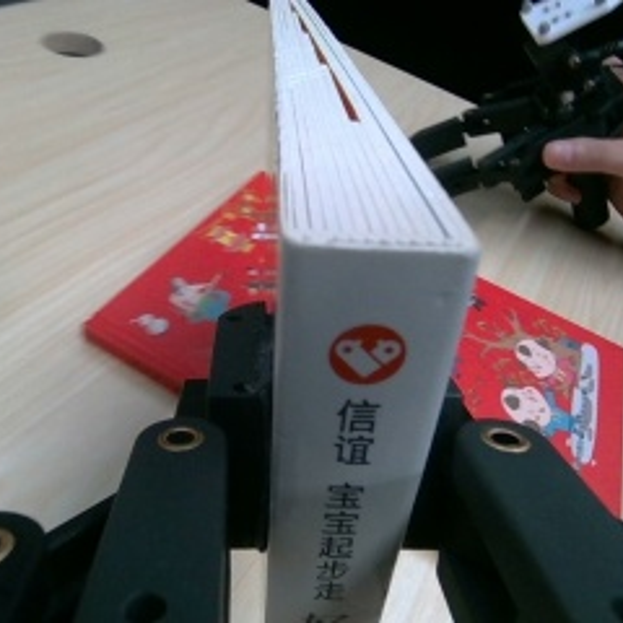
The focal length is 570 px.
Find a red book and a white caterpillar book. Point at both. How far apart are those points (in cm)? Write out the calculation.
Red book: pixel (541, 372), depth ~ 29.6 cm
White caterpillar book: pixel (380, 242), depth ~ 5.2 cm
Offset in the image plane ~ 14.3 cm
Depth offset = 29.6 - 5.2 = 24.4 cm
Straight-line distance = sqrt(offset in the image plane**2 + depth offset**2) = sqrt(14.3**2 + 24.4**2) = 28.3 cm
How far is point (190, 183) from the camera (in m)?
0.365
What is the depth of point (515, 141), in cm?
36.8
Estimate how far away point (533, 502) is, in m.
0.060
